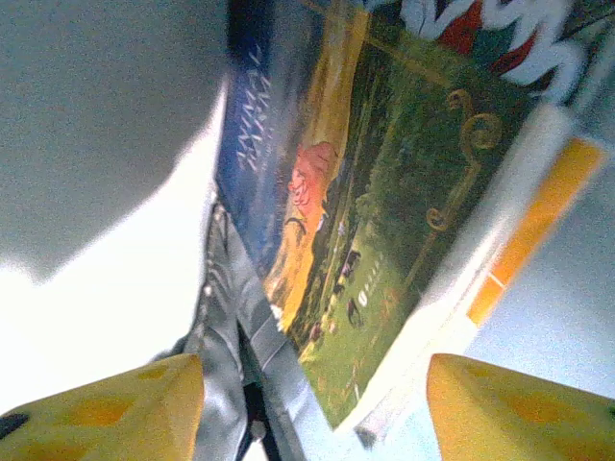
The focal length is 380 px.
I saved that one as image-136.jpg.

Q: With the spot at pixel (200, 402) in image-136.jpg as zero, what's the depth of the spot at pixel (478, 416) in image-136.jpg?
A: Around -2.6 cm
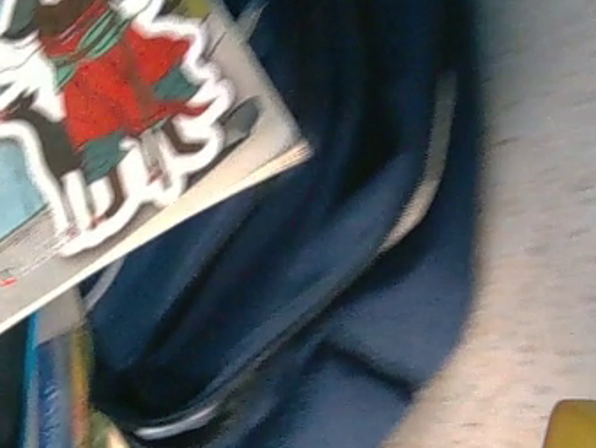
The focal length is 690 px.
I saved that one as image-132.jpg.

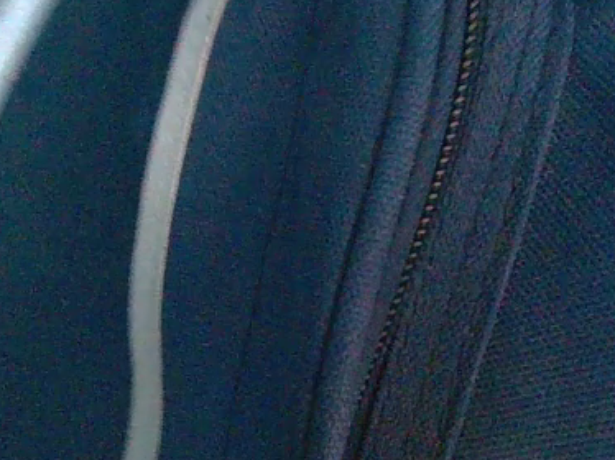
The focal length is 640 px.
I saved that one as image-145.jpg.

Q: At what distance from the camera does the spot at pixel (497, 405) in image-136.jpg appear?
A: Around 6.5 cm
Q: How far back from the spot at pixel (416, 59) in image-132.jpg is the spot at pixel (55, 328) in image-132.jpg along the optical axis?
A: Around 46.0 cm
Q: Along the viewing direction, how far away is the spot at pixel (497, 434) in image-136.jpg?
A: Around 6.0 cm
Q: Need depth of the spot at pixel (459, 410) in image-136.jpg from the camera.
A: Around 7.5 cm
